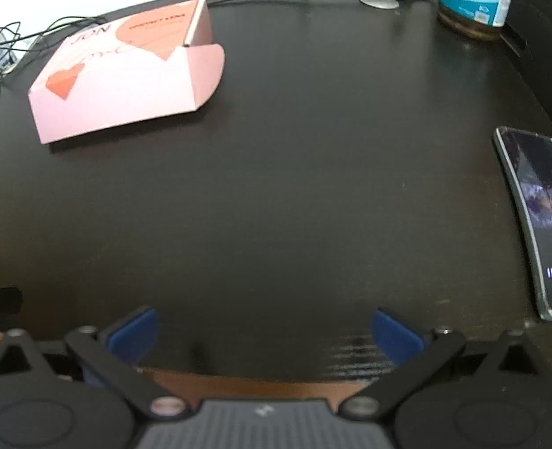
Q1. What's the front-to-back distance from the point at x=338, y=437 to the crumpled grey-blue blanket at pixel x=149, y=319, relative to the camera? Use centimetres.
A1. I can't tell, because I don't see any crumpled grey-blue blanket.

